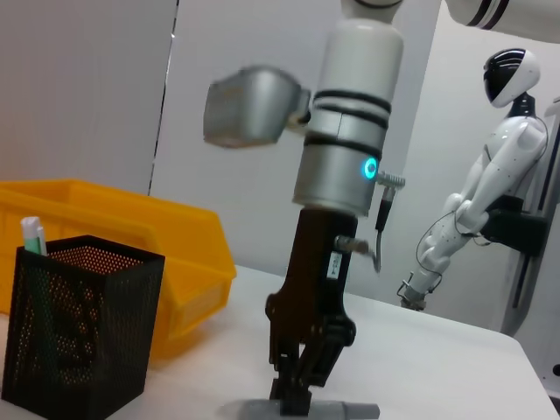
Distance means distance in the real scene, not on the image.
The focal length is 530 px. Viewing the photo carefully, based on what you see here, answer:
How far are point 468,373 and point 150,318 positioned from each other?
36.2cm

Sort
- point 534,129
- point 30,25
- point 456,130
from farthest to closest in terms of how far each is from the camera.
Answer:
point 456,130 > point 534,129 > point 30,25

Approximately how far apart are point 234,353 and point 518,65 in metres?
1.704

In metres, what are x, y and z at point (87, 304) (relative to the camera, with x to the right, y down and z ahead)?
(-0.118, 0.058, 0.341)

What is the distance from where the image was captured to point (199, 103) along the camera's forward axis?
852mm

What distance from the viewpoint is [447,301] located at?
2475 mm

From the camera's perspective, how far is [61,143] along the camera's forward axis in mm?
874

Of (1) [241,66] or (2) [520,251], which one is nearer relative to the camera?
(1) [241,66]

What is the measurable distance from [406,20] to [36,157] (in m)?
0.622

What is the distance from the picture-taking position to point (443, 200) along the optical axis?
240.8 centimetres

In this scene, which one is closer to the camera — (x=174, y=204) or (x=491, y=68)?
(x=174, y=204)

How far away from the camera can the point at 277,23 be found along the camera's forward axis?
81.4 centimetres

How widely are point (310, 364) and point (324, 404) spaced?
0.041m

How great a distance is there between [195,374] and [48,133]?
579mm

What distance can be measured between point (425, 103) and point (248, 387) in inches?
83.55

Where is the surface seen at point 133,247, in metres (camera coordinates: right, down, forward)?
(-0.118, 0.030, 0.449)

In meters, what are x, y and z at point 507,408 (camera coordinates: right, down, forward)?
(0.222, 0.186, 0.511)

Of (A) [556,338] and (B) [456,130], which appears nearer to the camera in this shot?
(A) [556,338]

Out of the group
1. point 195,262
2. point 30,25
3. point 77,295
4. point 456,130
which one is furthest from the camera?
point 456,130

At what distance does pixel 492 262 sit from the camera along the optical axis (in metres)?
2.407

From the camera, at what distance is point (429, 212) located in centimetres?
243.0

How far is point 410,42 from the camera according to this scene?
0.785 meters

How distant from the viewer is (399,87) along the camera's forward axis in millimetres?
795
